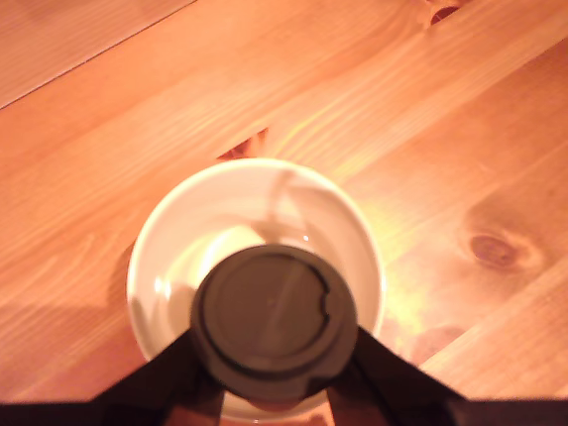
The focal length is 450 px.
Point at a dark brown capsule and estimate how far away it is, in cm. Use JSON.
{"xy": [273, 321], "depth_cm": 8.8}
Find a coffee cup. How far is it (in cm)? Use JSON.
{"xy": [256, 286], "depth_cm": 9.2}
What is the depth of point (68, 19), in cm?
24.8
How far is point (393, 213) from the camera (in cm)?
23.0
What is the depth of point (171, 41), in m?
0.248
